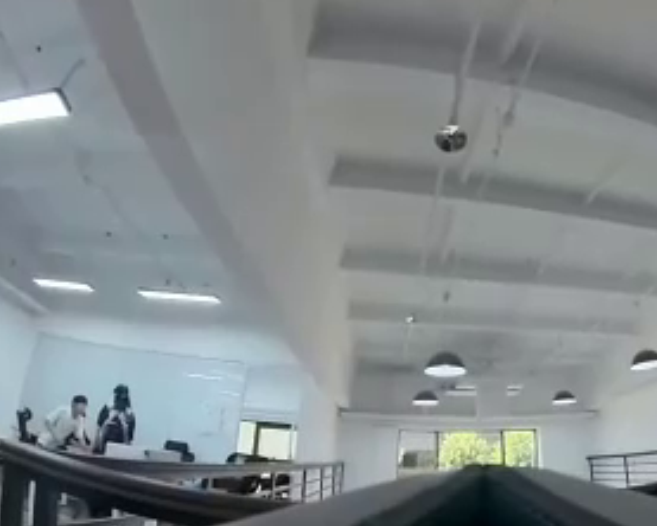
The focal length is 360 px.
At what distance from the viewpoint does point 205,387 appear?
5442 mm

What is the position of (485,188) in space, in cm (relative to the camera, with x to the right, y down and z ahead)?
(153.5, -79.4, 337.4)

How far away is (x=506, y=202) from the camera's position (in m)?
3.294

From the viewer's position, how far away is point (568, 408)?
5.420 metres

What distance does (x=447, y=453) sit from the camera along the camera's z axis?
5.738m

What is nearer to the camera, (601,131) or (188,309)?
(601,131)

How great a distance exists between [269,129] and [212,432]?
452.5 centimetres

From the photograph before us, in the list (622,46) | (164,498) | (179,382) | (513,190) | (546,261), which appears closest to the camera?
(164,498)

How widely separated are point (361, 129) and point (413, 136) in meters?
0.469

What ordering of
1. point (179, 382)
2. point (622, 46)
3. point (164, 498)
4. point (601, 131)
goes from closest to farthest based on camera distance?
point (164, 498)
point (622, 46)
point (601, 131)
point (179, 382)

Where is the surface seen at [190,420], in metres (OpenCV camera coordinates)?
(-2.105, 2.207, 5.220)

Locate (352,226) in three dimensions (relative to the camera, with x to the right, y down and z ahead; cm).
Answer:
(27.5, -44.9, 447.3)

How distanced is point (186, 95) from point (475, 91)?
1.914 m

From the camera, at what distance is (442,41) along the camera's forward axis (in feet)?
7.325

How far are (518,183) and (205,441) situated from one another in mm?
5342

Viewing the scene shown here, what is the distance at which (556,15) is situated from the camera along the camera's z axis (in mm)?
1755

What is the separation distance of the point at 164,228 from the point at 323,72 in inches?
135.05

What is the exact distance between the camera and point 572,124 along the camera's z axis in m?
2.403

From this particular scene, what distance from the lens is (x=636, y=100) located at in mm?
1952

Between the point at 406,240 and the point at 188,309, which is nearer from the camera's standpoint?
the point at 406,240

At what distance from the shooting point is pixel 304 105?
2.766 metres

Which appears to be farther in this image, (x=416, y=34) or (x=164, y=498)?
(x=416, y=34)

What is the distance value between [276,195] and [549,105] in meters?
2.035
